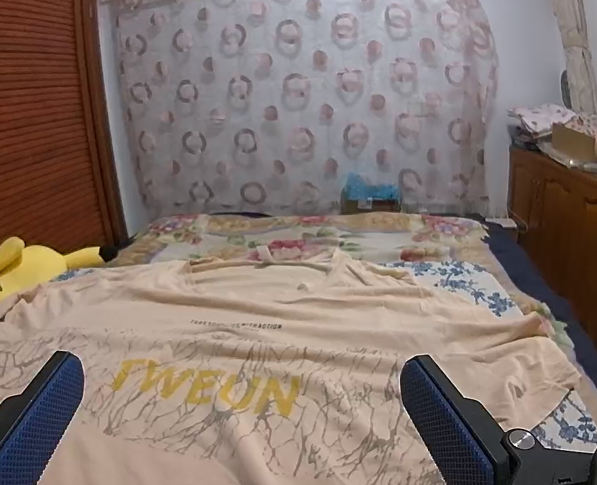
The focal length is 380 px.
deeper object, the spot at [94, 447] vs the spot at [294, 182] = The spot at [294, 182].
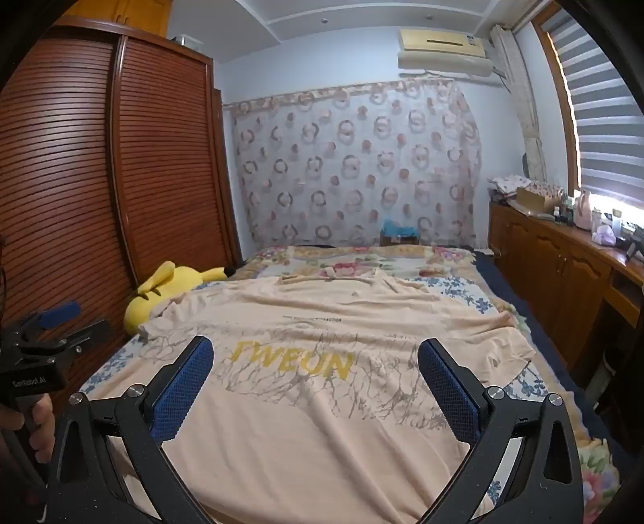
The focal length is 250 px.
deeper object, the spot at [262, 195] vs the spot at [389, 136] = The spot at [262, 195].
